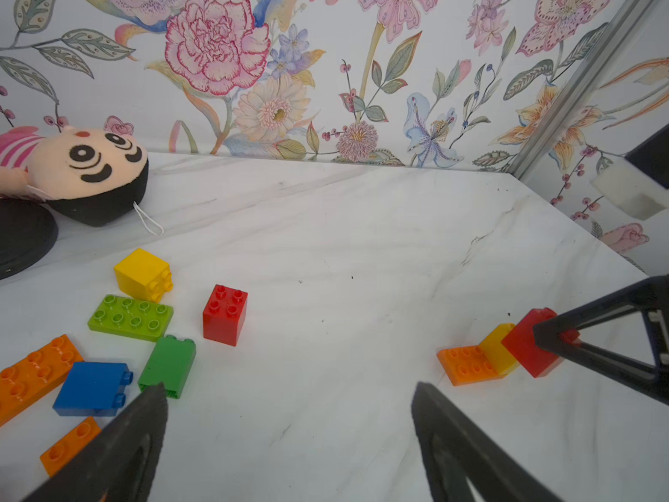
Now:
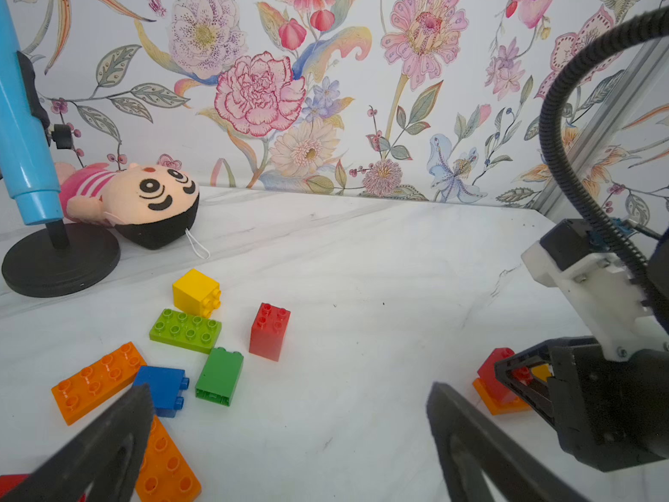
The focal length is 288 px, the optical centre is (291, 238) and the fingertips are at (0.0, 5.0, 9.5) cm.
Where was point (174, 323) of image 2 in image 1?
[116, 310]
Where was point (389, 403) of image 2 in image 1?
[353, 384]
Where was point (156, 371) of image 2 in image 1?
[93, 367]
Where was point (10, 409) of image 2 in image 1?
out of view
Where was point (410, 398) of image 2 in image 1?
[374, 377]
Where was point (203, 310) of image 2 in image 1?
[150, 294]
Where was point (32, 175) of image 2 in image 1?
out of view
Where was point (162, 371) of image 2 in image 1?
[99, 366]
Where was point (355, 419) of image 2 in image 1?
[315, 403]
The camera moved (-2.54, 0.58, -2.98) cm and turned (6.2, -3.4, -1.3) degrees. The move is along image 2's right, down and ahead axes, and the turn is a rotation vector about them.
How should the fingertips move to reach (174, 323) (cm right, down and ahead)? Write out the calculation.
Match in image 1: (116, 310)
Lens distortion: small
Without the rotation = (116, 310) rotated by (-6.2, 3.4, 1.3) degrees = (132, 337)
Disparity in x = 132 - 174 = -42 px
Pixels from centre = 132 - 291 = -159 px
Depth = (focal length · move right - pixels from centre · move ahead) / disparity = (288 · (-2.54) - (-159) · (-2.98)) / (-42) = (-731.52 - 473.82) / (-42) = -1205.34 / (-42) = 28.7 cm
Right of the camera ≈ -11.7 cm
Down from the camera ≈ 7.9 cm
Offset = (right, down, depth) - fingertips = (-11.7, 7.9, 28.7) - (0.0, 5.0, 9.5) = (-11.7, 2.9, 19.2) cm
Between the fingers? no
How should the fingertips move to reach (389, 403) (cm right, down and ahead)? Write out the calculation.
Match in image 1: (353, 384)
Lens distortion: small
Without the rotation = (353, 384) rotated by (-6.2, 3.4, 1.3) degrees = (372, 430)
Disparity in y = 430 - 403 = 27 px
Pixels from centre = 430 - 238 = 192 px
Depth = (focal length · move down - pixels from centre · move ahead) / disparity = (288 · 0.58 - 192 · (-2.98)) / 27 = (167.04 - (-572.16)) / 27 = 739.2 / 27 = 27.4 cm
Right of the camera ≈ 9.4 cm
Down from the camera ≈ 14.7 cm
Offset = (right, down, depth) - fingertips = (9.4, 14.7, 27.4) - (0.0, 5.0, 9.5) = (9.4, 9.7, 17.9) cm
Between the fingers? no
